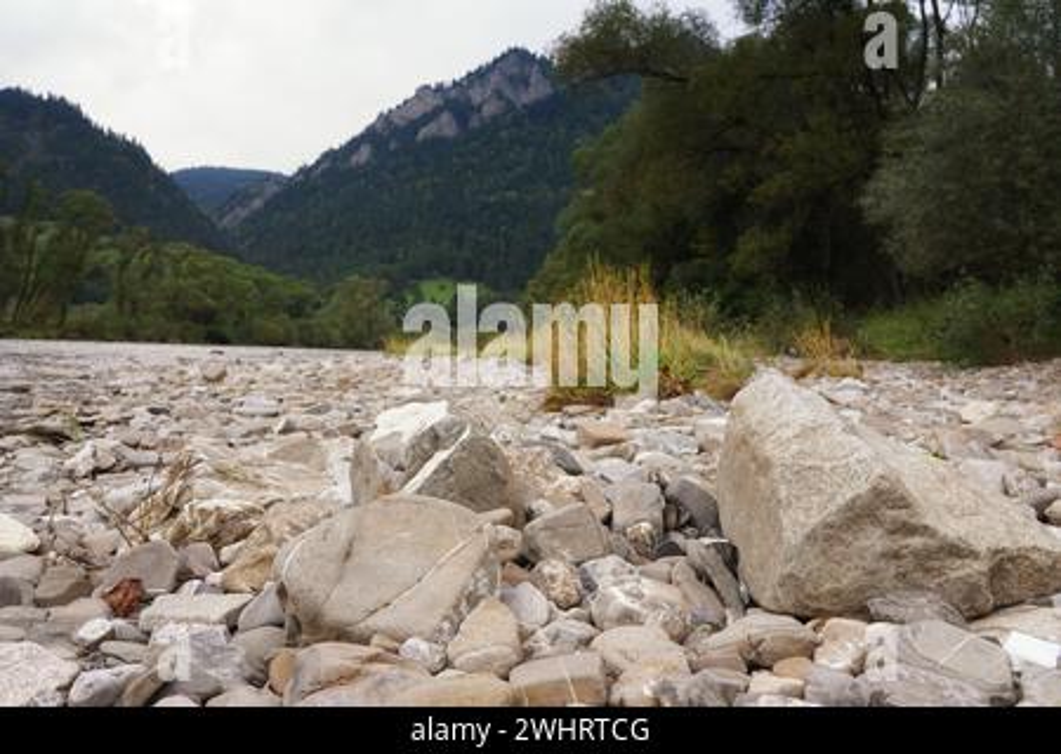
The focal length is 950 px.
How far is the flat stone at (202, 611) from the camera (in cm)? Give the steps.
Edges: (140, 613), (247, 604)
Actual size ≈ 25.6 cm
Apparent size = sqrt((247 - 140)^2 + (613 - 604)^2) = 107 px
Depth = focal length * actual size / apparent size = 950 * 25.6 / 107 = 227.3 cm
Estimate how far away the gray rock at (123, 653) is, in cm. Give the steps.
Edges: (99, 646), (147, 655)
Actual size ≈ 10.5 cm
Apparent size = sqrt((147 - 99)^2 + (655 - 646)^2) = 49 px
Depth = focal length * actual size / apparent size = 950 * 10.5 / 49 = 203.6 cm
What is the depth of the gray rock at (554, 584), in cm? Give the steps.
Edges: (541, 561), (580, 604)
Actual size ≈ 14.1 cm
Apparent size = sqrt((580 - 541)^2 + (604 - 561)^2) = 58 px
Depth = focal length * actual size / apparent size = 950 * 14.1 / 58 = 230.9 cm
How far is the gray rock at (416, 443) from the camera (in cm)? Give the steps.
Edges: (378, 458), (447, 402)
Actual size ≈ 27.5 cm
Apparent size = sqrt((447 - 378)^2 + (458 - 402)^2) = 89 px
Depth = focal length * actual size / apparent size = 950 * 27.5 / 89 = 293.5 cm
